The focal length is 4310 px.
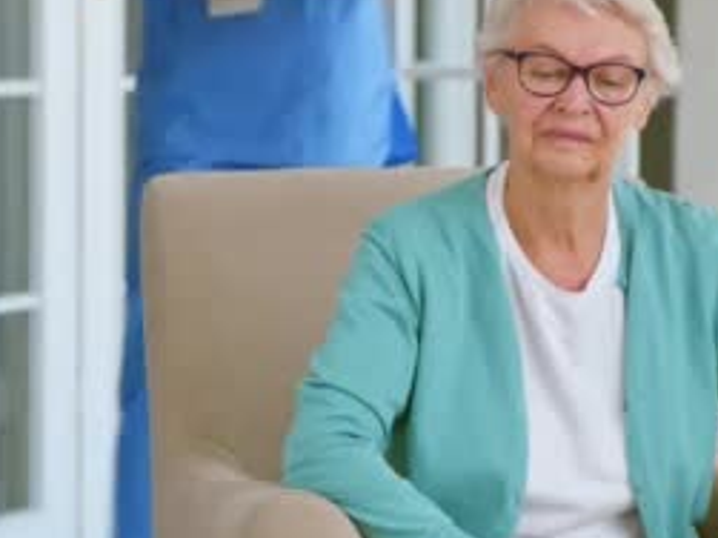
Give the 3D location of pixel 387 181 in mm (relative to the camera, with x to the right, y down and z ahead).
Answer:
(29, -88, 4335)

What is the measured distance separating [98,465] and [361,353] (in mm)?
4180

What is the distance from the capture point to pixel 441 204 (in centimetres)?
393

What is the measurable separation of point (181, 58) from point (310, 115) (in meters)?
0.20

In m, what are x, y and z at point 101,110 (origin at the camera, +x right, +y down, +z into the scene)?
(-0.47, -0.29, 7.92)

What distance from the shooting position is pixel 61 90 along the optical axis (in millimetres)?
7764

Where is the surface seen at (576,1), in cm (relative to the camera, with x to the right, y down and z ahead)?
(19, -24, 379)

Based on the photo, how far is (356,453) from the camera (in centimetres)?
370

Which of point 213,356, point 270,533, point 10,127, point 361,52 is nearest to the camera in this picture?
point 270,533

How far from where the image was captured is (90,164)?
7877mm

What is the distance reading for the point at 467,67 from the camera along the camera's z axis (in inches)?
310

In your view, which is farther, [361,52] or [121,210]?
[121,210]

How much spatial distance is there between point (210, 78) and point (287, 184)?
1.63 meters

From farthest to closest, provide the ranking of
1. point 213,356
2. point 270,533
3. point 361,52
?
point 361,52, point 213,356, point 270,533

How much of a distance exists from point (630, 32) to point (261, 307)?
0.55m

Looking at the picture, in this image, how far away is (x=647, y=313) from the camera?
393cm

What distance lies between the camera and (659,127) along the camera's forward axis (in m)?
12.0

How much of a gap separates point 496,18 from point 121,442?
221 cm

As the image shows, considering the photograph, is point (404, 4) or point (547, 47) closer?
point (547, 47)

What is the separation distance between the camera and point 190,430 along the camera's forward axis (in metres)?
4.10

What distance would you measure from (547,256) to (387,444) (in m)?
0.23

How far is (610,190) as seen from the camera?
4034 millimetres

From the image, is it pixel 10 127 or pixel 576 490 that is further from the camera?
pixel 10 127
